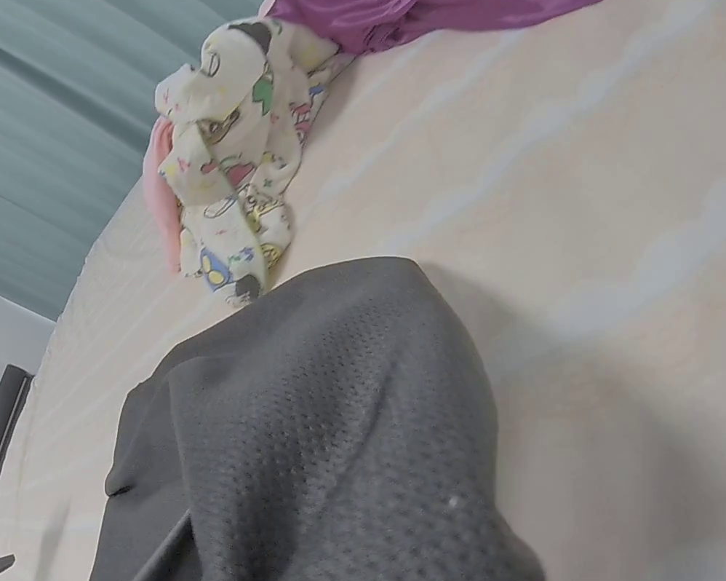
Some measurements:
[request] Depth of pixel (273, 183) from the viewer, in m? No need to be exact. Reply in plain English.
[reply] Seen from the camera, pixel (273, 183) lies at a depth of 0.29 m.
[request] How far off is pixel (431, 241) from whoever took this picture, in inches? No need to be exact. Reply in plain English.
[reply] Pixel (431, 241) is at a depth of 7 in.
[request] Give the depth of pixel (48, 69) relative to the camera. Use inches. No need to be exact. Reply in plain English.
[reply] The z-distance from the camera to pixel (48, 69) is 41 in.
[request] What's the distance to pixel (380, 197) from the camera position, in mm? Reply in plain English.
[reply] The distance from the camera to pixel (380, 197) is 208 mm.
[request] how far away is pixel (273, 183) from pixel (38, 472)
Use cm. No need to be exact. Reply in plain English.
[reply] distance from pixel (38, 472) to pixel (273, 183) is roughly 64 cm
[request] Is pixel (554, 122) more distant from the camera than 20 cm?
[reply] No
